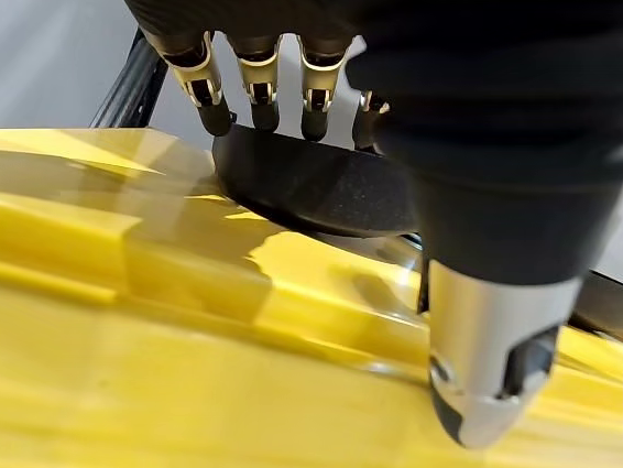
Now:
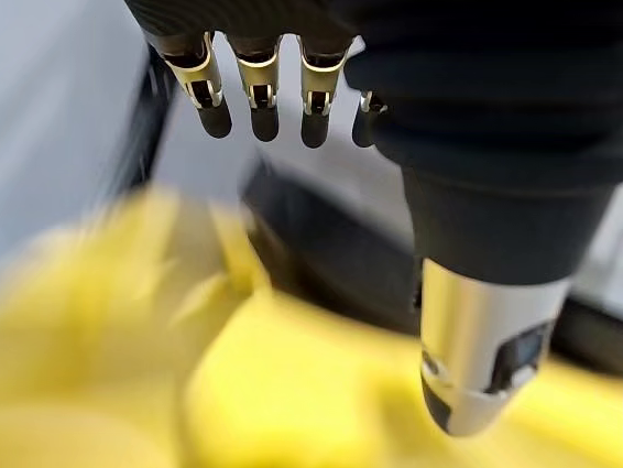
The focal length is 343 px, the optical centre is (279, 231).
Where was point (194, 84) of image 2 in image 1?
on the gripper
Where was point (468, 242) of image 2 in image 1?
on the gripper
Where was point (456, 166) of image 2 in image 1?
on the gripper
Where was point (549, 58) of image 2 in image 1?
on the gripper
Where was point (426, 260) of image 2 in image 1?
on the gripper
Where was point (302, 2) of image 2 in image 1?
on the gripper
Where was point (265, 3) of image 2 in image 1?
on the gripper
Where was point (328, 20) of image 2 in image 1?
on the gripper
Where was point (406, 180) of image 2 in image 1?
on the gripper
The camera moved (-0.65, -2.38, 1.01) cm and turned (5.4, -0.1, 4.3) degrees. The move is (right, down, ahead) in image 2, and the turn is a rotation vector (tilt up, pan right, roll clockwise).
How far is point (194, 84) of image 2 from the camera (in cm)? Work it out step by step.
Same point in image 1: it moves with the camera, so can't triangulate
Depth ≈ 15.2 cm
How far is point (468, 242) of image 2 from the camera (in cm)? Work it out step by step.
Same point in image 1: it moves with the camera, so can't triangulate
Depth ≈ 6.0 cm
